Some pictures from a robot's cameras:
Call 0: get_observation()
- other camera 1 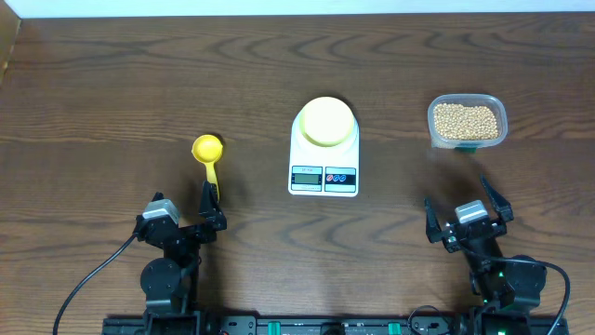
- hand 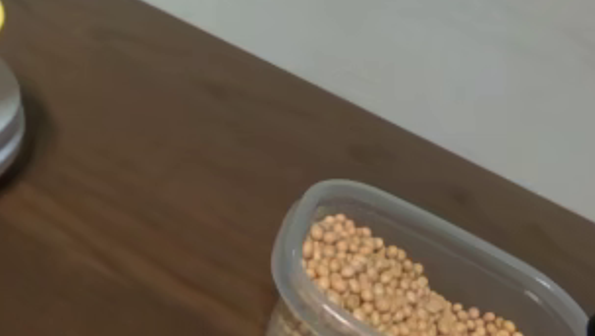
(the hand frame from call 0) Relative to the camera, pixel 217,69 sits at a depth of 56.2 centimeters.
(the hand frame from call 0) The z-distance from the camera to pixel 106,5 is 58.8 centimeters.
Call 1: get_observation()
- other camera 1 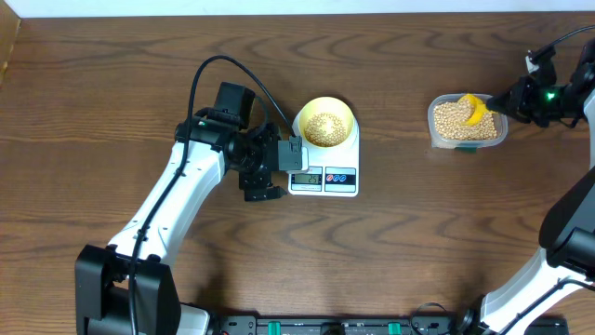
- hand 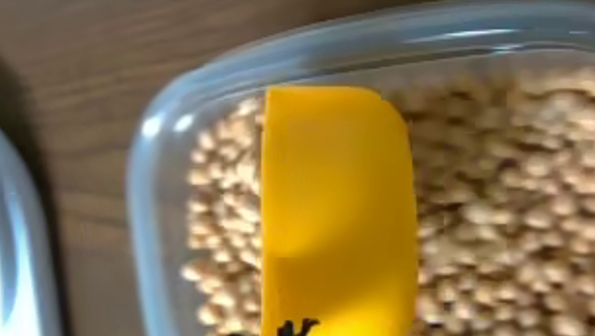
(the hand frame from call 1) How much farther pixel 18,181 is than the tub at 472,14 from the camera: 18.9 centimeters.
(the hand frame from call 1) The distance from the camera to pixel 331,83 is 16.9 centimeters.
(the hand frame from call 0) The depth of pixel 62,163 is 37.4 centimeters.
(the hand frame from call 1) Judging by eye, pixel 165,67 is 28.3 centimeters from the camera.
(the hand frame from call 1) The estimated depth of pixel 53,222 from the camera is 34.4 centimeters.
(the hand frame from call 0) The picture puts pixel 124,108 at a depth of 45.1 centimeters.
